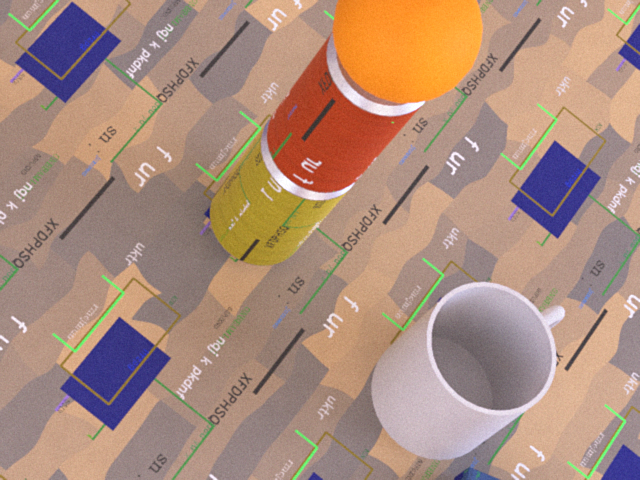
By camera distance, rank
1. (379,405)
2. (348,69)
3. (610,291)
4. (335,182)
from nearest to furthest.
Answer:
(348,69) < (335,182) < (379,405) < (610,291)

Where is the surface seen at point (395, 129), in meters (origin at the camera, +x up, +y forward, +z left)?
(0.064, 1.238, -0.043)

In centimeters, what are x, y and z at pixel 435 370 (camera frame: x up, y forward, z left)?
(-8.0, 132.1, -7.1)

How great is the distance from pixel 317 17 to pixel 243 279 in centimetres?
21.0

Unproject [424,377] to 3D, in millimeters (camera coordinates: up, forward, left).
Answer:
(-85, 1334, -65)

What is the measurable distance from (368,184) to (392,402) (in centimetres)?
16.7

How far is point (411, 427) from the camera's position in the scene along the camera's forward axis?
1379mm

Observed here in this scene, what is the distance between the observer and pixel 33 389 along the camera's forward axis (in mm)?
1338

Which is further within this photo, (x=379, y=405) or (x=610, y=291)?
(x=610, y=291)

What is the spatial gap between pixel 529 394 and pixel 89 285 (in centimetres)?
28.9

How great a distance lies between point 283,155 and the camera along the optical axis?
1293mm

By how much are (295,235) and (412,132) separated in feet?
0.54

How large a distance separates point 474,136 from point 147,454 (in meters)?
0.34

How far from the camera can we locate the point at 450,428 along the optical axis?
1.35m

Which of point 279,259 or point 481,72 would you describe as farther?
point 481,72

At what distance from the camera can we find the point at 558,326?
1478 mm

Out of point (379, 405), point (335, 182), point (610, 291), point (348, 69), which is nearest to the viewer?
point (348, 69)

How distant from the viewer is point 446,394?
1323mm

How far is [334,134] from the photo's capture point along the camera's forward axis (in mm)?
1242

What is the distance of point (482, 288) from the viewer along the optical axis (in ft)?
4.45

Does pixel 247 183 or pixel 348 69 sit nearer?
pixel 348 69

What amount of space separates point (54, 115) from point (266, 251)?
0.17m

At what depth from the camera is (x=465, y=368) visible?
56.60 inches
